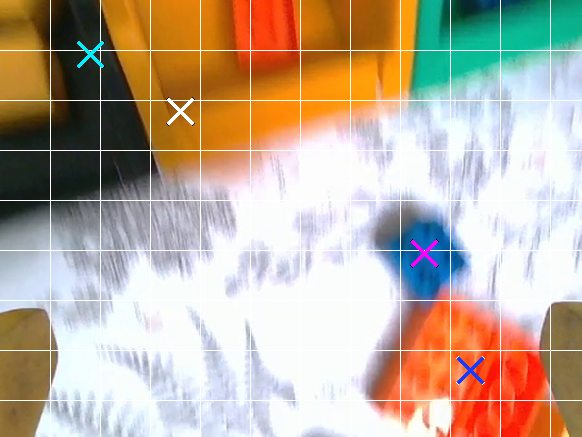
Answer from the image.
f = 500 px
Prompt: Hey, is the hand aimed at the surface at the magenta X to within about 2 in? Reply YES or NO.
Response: NO

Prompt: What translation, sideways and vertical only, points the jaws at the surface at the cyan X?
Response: 2.8 in to the left, 1.0 in up

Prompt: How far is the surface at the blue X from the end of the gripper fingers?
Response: roughly 7.0 in

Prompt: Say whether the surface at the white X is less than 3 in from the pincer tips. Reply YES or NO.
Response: NO

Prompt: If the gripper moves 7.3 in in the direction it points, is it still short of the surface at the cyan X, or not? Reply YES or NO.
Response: NO

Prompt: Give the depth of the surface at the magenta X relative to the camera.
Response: roughly 9.4 in

